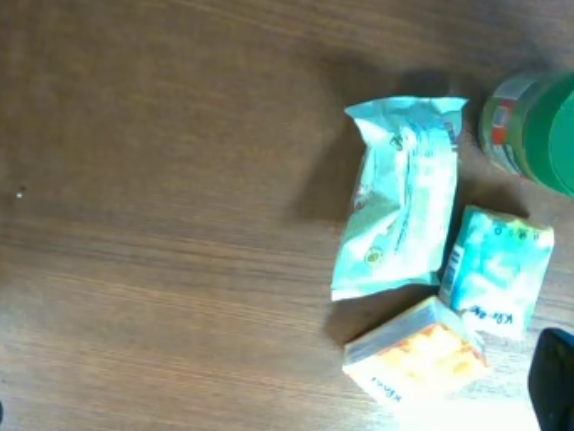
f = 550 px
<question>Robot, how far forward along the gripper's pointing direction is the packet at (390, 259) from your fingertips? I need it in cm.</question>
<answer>Roughly 19.2 centimeters.</answer>
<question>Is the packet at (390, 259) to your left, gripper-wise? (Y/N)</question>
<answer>N.</answer>
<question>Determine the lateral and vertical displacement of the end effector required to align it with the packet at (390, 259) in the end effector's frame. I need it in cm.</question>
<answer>7.2 centimeters right, 11.4 centimeters down.</answer>
